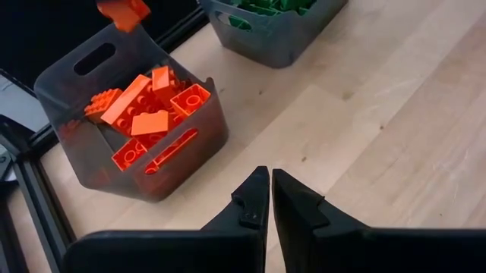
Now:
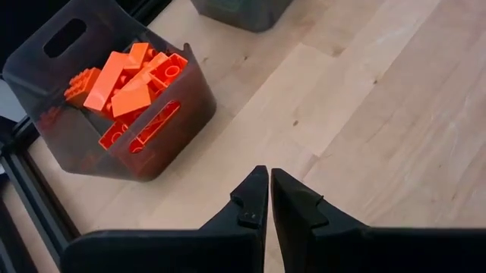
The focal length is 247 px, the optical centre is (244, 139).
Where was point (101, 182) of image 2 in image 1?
[109, 198]
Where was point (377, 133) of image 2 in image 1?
[382, 176]
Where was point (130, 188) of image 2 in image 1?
[137, 207]
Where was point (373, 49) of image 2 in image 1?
[380, 97]
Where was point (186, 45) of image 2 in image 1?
[209, 79]
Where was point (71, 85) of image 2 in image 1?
[92, 102]
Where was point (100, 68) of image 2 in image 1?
[123, 89]
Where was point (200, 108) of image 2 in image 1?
[215, 137]
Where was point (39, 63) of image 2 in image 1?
[67, 79]
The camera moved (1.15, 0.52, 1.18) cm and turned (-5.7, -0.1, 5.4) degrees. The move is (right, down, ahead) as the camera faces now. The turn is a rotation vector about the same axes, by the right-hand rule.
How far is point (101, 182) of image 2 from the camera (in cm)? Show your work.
Match in image 1: (109, 198)
Lens distortion: small
With the camera's turn undone = (109, 198) rotated by (5.7, 0.1, -5.4) degrees = (117, 185)
Shift in x = 117 - 101 = 16 px
Pixels from centre = 117 - 244 = -127 px
Depth = (focal length * move right - pixels from centre * move ahead) / shift = (247 * 1.15 - (-127) * 1.18) / 16 = (284.05 - (-149.86)) / 16 = 433.91 / 16 = 27.1 cm
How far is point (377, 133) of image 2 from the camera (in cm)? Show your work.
Match in image 1: (382, 176)
Lens distortion: small
With the camera's turn undone = (382, 176) rotated by (5.7, 0.1, -5.4) degrees = (383, 138)
Shift in x = 383 - 377 = 6 px, too small to triangulate
Depth: about 21.3 cm
